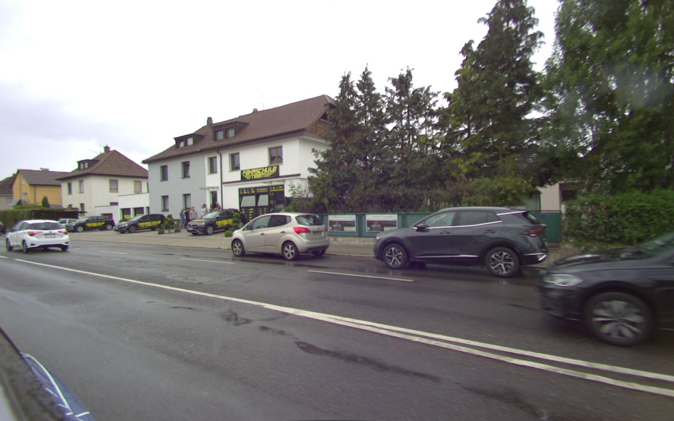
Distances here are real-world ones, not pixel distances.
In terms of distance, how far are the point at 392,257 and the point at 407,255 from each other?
421mm

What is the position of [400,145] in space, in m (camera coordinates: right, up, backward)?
(2.95, 2.65, -15.01)

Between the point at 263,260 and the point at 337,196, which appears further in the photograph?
the point at 337,196

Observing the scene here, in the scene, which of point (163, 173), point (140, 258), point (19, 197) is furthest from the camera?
point (19, 197)

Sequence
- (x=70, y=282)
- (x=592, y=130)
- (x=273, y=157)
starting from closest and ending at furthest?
(x=70, y=282)
(x=592, y=130)
(x=273, y=157)

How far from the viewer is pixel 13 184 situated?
2374 inches

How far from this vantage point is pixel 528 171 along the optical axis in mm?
12527

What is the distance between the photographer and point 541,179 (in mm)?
12516

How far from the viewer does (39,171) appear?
6081 cm

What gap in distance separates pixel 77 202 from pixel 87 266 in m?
42.3

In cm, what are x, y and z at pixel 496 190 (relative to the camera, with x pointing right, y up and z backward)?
(553, 62, -1174)

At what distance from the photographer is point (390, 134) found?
16.0 meters

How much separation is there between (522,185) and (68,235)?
1916 centimetres

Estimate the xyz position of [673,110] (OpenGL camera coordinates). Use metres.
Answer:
(9.60, 2.71, -9.85)

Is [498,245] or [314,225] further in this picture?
[314,225]

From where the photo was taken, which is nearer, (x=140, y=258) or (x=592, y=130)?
(x=592, y=130)

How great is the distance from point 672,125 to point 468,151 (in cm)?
585

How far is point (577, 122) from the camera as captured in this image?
10.3 meters

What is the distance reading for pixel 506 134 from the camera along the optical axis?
12984mm

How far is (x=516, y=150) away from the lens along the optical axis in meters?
14.2

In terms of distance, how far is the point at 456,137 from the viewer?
14.1 m

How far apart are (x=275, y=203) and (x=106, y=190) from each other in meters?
30.4

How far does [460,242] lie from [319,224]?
5148 mm
